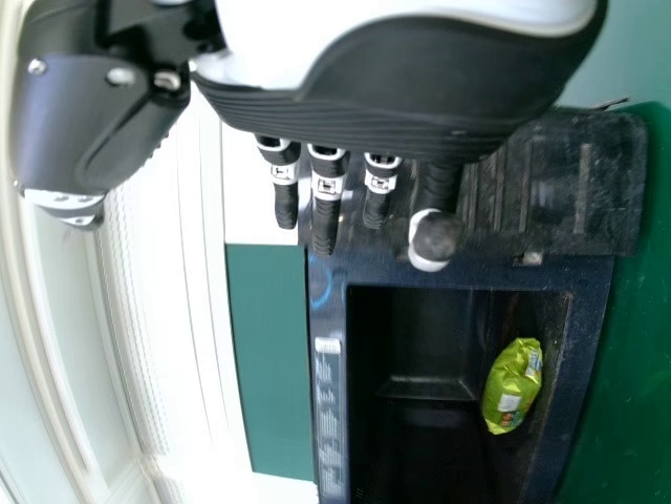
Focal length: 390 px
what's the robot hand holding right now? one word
Nothing
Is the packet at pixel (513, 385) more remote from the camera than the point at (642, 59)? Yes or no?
yes
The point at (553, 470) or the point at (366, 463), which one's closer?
the point at (553, 470)
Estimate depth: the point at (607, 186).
24.4 centimetres
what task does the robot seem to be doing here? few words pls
Picking from or placing into a bin
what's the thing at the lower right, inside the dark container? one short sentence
It's a shiny yellow-green packet.
